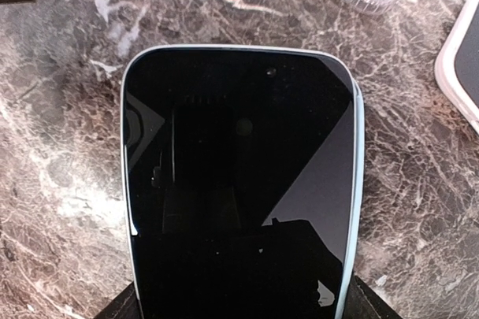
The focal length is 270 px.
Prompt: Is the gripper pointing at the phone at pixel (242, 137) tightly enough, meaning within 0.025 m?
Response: No.

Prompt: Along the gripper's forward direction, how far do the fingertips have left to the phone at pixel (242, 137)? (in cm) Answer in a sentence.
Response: The forward offset of the phone at pixel (242, 137) from the gripper's fingertips along the tool axis is 1.4 cm.

